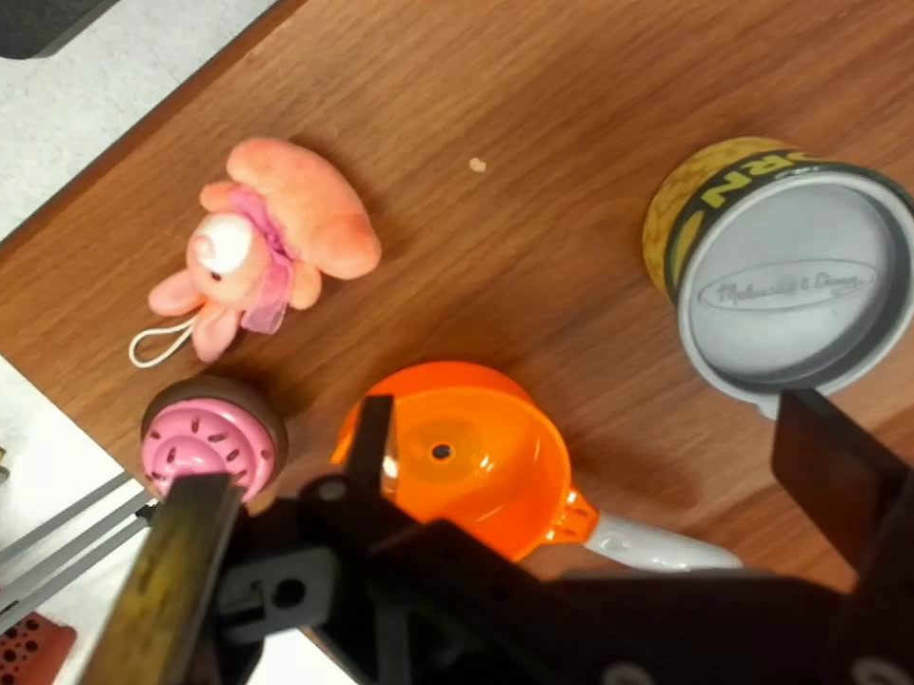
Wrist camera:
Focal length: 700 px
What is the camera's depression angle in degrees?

66

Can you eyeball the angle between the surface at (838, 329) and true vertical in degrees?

86

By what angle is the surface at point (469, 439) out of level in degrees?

9

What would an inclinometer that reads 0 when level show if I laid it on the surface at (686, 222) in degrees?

89

